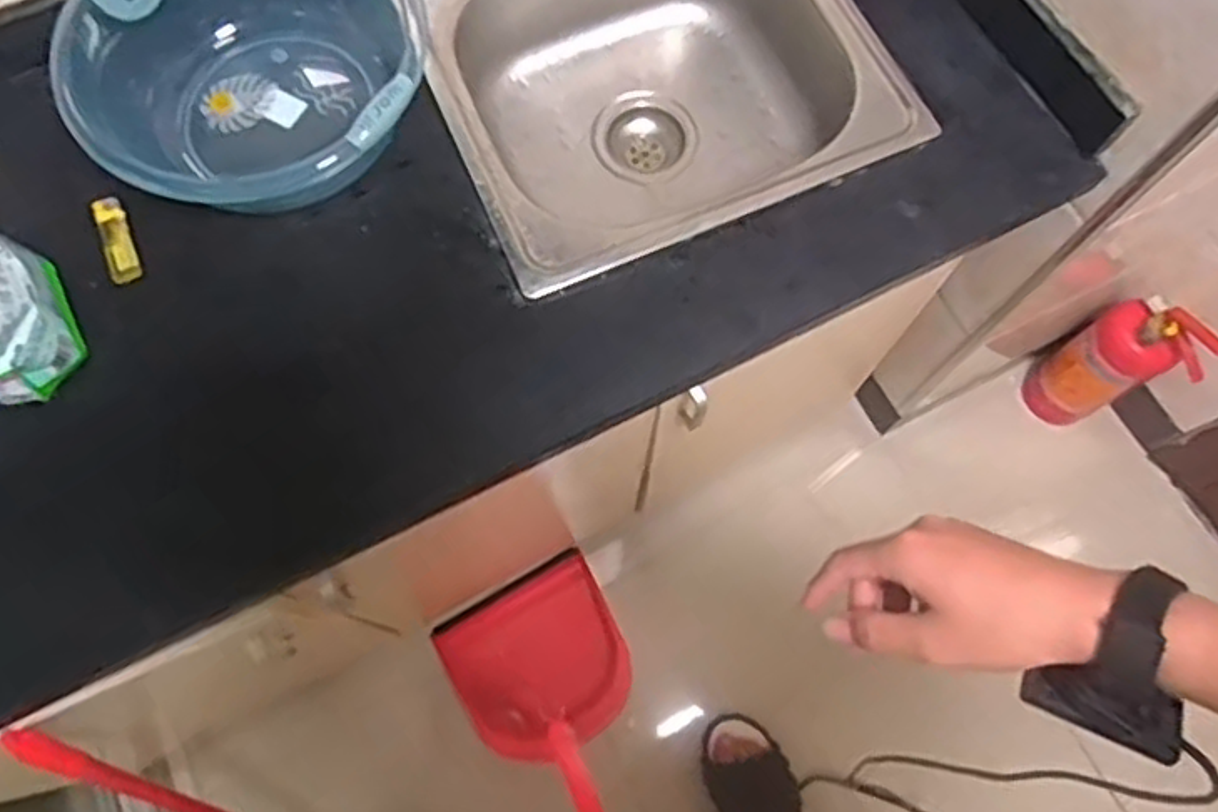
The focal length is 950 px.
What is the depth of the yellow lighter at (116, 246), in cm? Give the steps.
Edge pixels: (105, 197), (129, 284)
Real size ≈ 7.6 cm
Size in the image = √((129 - 105)² + (284 - 197)²) = 90 px
Depth = focal length · real size / size in the image = 950 · 7.6 / 90 = 80.2 cm
